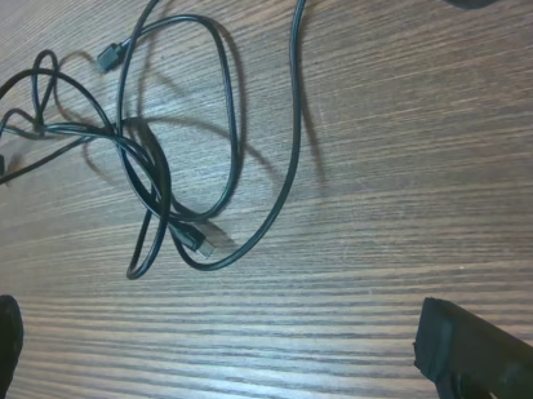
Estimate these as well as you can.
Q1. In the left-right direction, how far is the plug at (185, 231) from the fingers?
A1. left by 0.9in

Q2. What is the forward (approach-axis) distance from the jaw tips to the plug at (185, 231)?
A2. 4.7in

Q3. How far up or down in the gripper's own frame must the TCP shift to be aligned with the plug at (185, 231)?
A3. down by 2.2in

